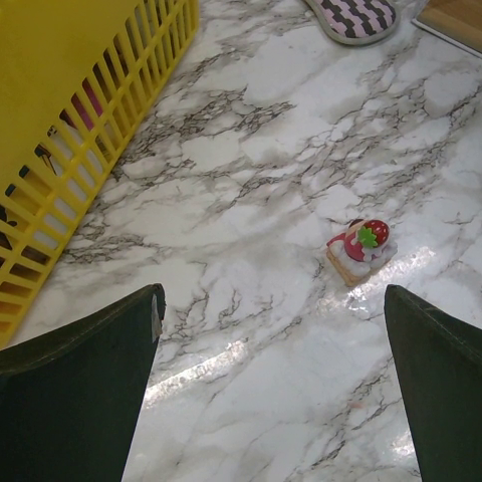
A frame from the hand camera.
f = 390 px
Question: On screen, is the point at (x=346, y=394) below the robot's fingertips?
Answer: Yes.

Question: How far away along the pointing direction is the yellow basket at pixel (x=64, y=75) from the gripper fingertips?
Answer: That'd be 6.7in.

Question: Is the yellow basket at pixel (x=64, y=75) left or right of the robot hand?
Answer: Left.

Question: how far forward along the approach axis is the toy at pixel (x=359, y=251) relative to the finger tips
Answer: About 4.5in, forward only.

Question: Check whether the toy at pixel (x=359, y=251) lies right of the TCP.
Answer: Yes

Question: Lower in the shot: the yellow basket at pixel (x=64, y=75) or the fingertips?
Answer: The fingertips are lower in the shot.

